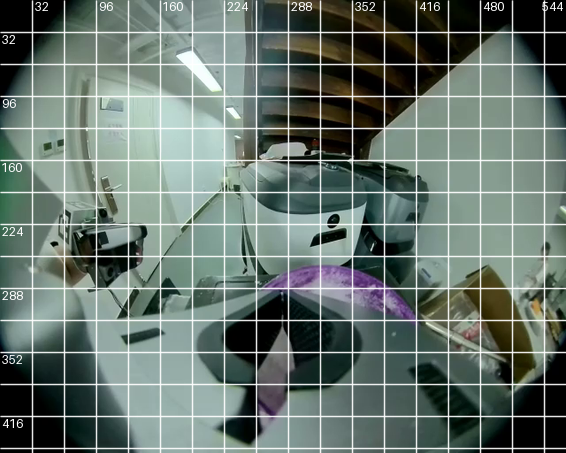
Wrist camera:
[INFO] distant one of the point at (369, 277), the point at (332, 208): the point at (332, 208)
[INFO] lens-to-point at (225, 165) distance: 377.6 cm
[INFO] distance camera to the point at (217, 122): 287.9 cm
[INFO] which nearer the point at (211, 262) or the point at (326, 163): the point at (326, 163)
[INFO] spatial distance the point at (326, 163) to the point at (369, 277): 38.7 cm
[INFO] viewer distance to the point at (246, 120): 112.6 cm
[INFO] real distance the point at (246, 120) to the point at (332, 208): 133.2 cm
